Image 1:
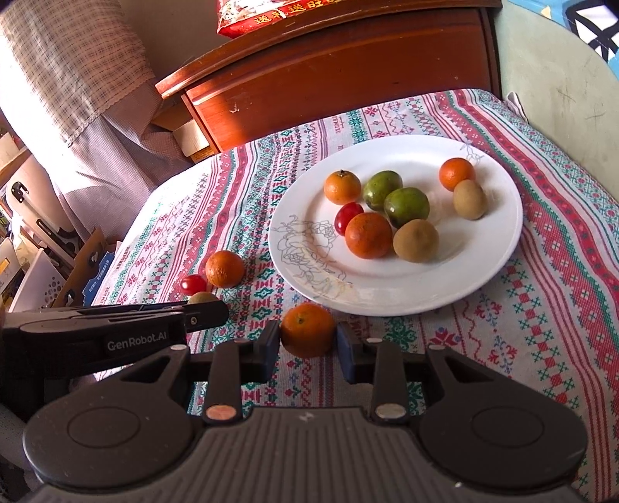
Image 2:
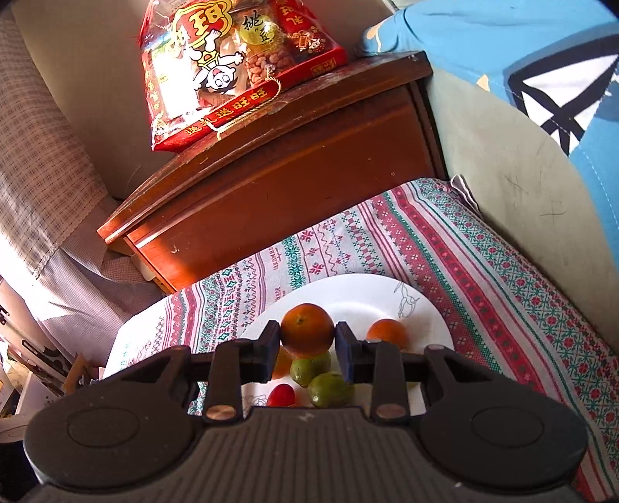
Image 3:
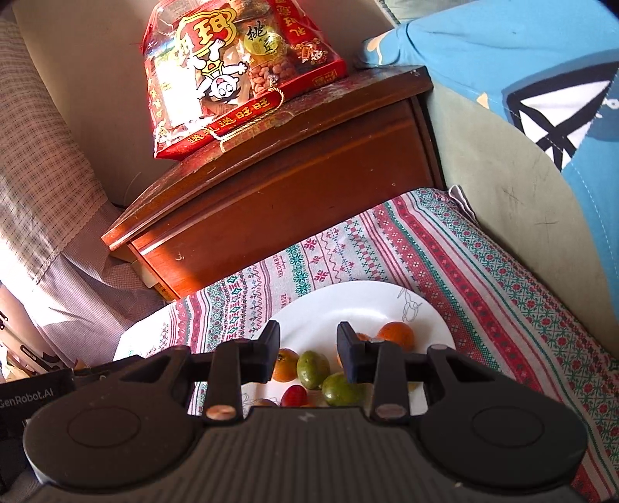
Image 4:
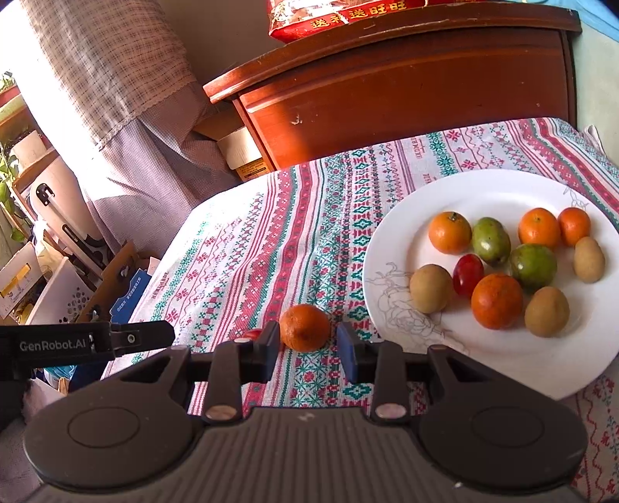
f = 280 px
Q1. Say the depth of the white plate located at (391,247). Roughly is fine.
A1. Depth: 202 millimetres.

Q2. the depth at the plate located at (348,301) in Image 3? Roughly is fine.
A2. Approximately 271 millimetres.

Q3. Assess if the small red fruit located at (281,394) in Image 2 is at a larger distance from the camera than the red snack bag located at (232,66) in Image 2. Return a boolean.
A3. false

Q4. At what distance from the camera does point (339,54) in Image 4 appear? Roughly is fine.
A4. The depth is 255 millimetres.

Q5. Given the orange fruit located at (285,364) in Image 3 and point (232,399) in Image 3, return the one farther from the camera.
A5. I'd go with the orange fruit located at (285,364) in Image 3.

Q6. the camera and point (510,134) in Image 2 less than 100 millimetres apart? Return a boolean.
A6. false

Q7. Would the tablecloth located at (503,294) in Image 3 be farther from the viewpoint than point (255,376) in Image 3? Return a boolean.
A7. true

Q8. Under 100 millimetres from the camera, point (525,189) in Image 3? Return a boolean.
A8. false

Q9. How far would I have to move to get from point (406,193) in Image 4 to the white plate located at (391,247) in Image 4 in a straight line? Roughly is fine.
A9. The distance is about 78 millimetres.

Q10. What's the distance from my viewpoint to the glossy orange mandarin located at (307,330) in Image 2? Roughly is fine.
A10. I'd estimate 134 millimetres.

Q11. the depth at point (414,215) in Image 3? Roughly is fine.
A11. I'd estimate 330 millimetres.

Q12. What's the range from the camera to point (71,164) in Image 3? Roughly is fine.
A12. Depth: 486 millimetres.

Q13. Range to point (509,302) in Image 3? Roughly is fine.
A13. I'd say 185 millimetres.

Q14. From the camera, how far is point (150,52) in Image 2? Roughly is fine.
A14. The depth is 396 millimetres.

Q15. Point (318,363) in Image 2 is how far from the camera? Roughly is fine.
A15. The depth is 204 millimetres.

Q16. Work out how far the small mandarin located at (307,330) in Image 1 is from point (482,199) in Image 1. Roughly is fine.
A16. Somewhere around 142 millimetres.

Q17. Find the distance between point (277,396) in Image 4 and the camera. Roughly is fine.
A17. Around 166 millimetres.

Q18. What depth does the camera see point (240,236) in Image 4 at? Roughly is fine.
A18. Depth: 317 millimetres.

